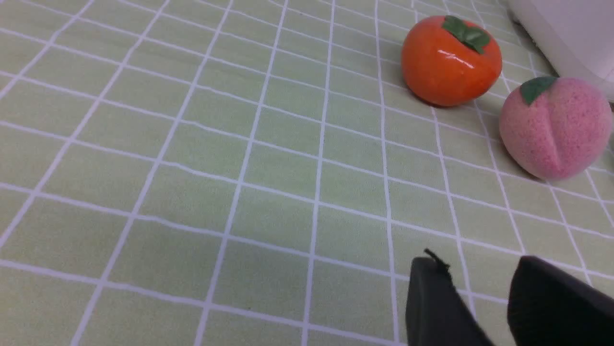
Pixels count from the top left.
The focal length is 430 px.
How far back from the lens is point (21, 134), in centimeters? 21.1
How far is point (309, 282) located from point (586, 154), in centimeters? 22.4
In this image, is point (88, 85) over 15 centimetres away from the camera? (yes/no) Yes.
